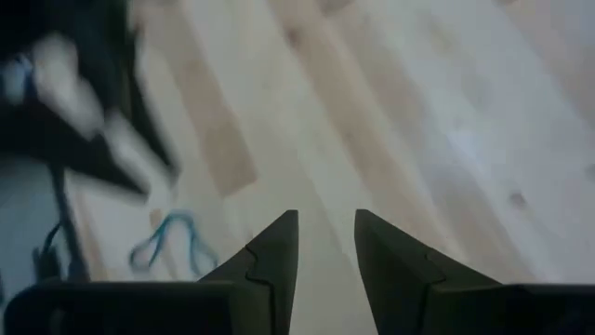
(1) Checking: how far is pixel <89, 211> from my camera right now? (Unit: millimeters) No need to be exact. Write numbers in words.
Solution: three hundred fifty-three millimetres
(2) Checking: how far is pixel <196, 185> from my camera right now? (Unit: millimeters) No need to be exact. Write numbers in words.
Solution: three hundred nineteen millimetres
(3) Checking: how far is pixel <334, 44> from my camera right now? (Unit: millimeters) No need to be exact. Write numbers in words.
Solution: three hundred millimetres
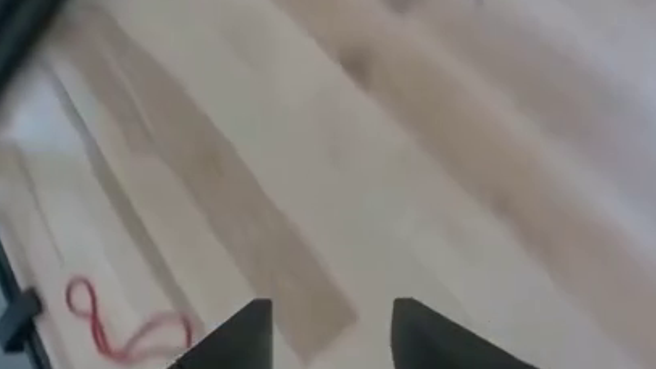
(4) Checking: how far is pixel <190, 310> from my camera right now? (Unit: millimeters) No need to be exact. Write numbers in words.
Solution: three hundred forty-two millimetres
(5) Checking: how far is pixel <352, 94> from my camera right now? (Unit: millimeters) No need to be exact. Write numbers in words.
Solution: three hundred twenty-four millimetres
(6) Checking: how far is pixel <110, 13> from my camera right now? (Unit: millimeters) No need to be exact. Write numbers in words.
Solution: four hundred forty-eight millimetres
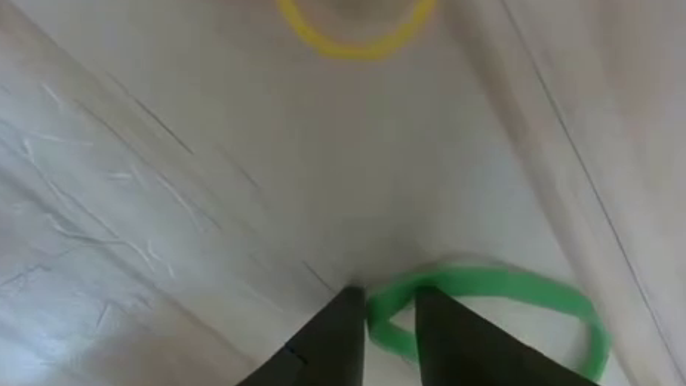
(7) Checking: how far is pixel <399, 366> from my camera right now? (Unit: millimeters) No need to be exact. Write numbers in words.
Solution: one hundred fifteen millimetres
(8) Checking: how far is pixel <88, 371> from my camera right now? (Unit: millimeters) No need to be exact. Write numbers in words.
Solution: one hundred nine millimetres
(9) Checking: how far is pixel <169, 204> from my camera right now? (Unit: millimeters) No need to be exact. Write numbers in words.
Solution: eighty-six millimetres
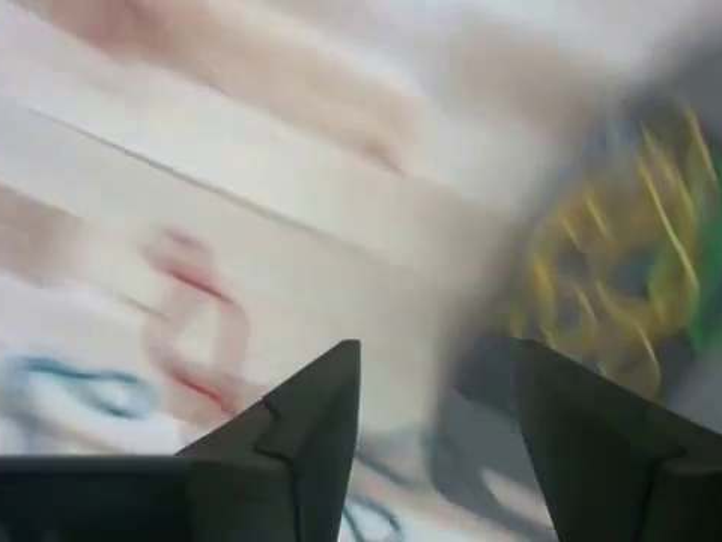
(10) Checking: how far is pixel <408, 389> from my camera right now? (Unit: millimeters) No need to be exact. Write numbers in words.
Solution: two hundred seventy millimetres
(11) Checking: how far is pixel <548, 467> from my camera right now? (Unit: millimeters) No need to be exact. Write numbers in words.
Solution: eighty-six millimetres
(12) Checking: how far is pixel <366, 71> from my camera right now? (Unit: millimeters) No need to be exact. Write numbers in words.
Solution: two hundred thirty-six millimetres
